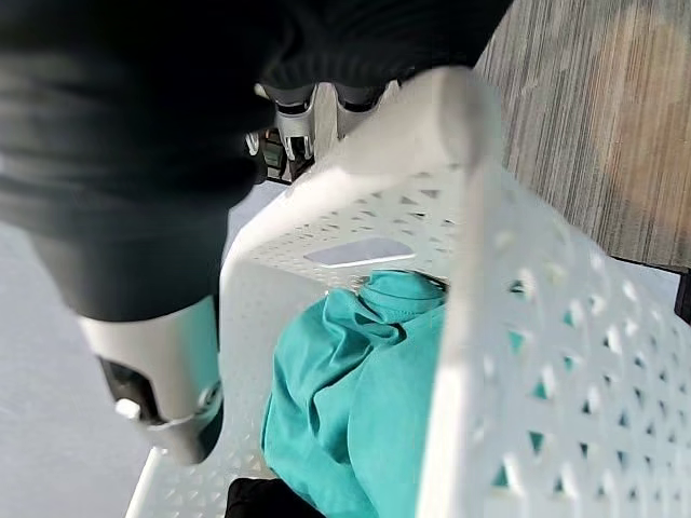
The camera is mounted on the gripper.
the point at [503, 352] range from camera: 7 cm.
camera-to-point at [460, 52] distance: 7 cm.
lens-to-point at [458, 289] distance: 6 cm.
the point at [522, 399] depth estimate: 7 cm.
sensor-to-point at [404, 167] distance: 8 cm.
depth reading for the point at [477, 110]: 7 cm.
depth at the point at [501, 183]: 7 cm.
